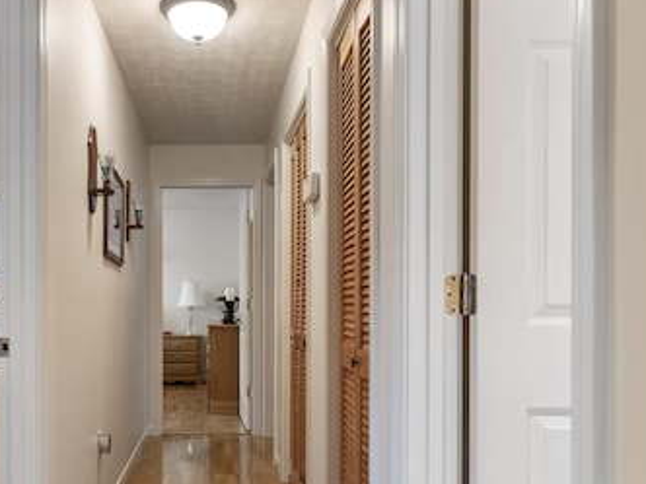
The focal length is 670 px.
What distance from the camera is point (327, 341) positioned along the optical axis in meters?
2.70

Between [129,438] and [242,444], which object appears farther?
[242,444]

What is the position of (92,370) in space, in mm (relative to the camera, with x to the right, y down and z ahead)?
(-1029, 572, 2819)

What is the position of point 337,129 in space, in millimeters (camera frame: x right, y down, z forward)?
(43, -437, 2708)

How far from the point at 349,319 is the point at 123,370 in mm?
1956

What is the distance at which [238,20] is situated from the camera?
3.27 meters

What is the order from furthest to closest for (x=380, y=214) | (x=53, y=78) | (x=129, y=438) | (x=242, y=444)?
(x=242, y=444) > (x=129, y=438) > (x=53, y=78) > (x=380, y=214)

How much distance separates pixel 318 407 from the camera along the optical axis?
282cm

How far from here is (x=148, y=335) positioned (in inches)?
199

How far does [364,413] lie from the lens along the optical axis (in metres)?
2.18

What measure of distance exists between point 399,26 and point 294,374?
2485 mm

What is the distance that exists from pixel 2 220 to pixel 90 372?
1021 millimetres

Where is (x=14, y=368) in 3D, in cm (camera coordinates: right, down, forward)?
(-94, 38, 189)

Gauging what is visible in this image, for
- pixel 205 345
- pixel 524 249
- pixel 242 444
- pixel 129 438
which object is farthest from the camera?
pixel 205 345

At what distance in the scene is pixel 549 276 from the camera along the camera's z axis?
5.11 feet

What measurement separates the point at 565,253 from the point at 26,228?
149 cm

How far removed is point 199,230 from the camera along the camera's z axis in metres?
9.05

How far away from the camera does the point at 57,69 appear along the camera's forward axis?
2.27 meters

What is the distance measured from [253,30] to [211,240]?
5876 millimetres

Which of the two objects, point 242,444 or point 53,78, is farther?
point 242,444

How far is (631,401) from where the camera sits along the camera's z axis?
2.66ft

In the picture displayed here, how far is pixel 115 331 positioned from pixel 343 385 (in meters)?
1.59
